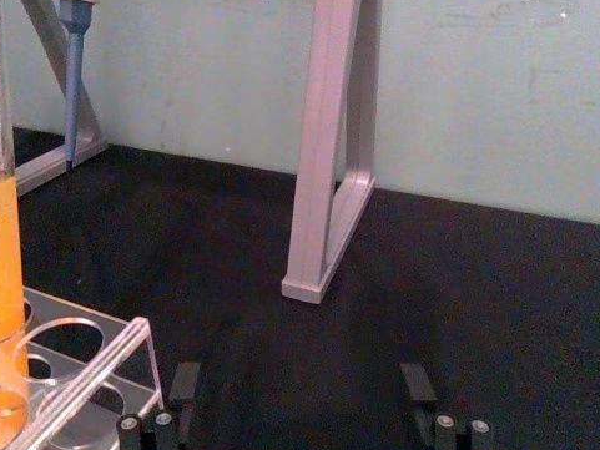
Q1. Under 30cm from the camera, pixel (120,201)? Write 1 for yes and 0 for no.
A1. 0

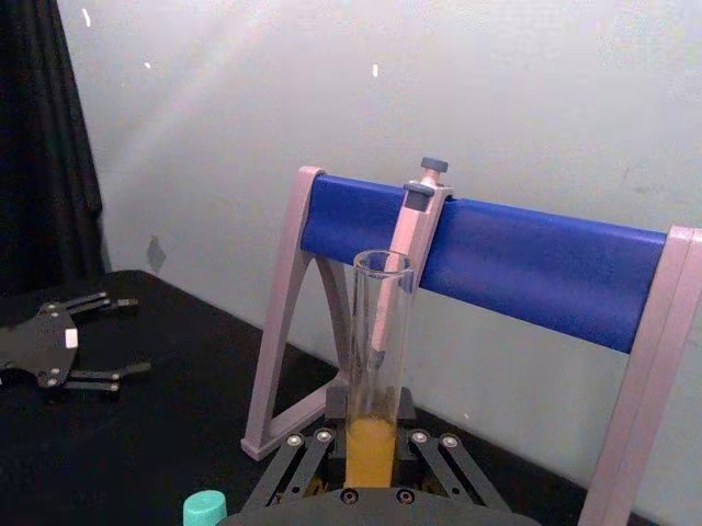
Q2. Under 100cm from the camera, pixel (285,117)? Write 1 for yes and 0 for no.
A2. 1

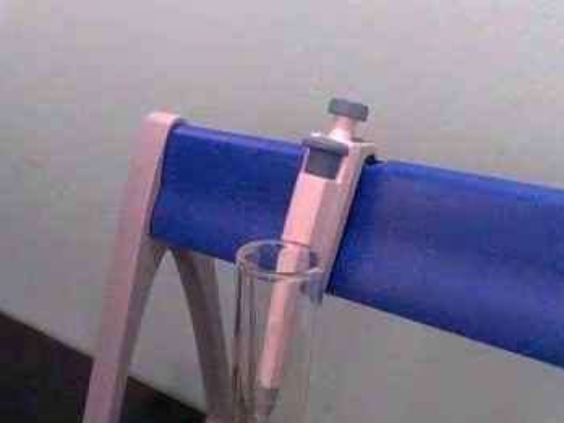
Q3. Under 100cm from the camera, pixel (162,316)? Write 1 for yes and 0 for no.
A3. 1

